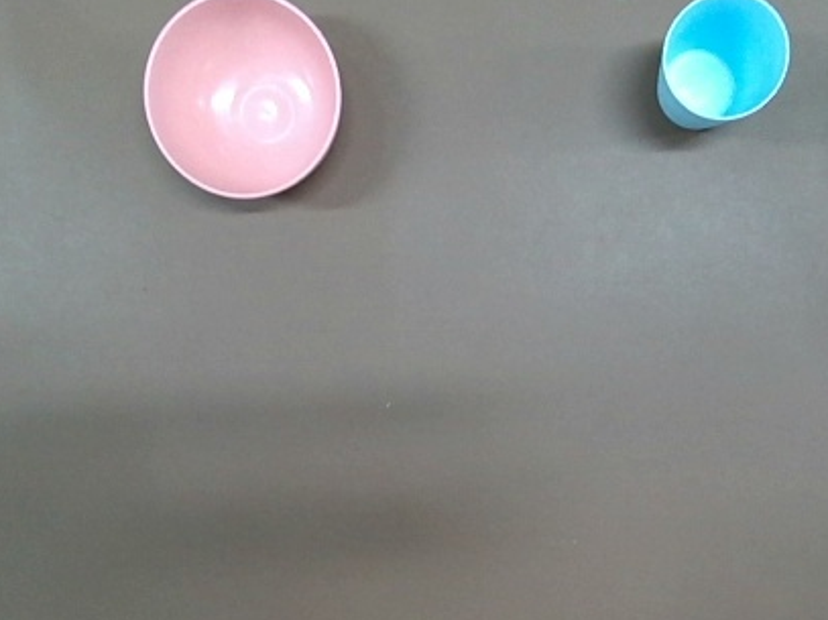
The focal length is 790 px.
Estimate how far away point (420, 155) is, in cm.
57.5
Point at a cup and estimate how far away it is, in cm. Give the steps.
Pixel: (727, 43)
Endpoints: (662, 59), (788, 59)
Size in pixels = 788 − 662 = 126 px
Real size ≈ 8.6 cm
Distance from the camera = focal length × real size / size in pixels = 790 × 8.6 / 126 = 53.9 cm
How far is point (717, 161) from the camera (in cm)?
56.3
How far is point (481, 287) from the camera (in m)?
0.587
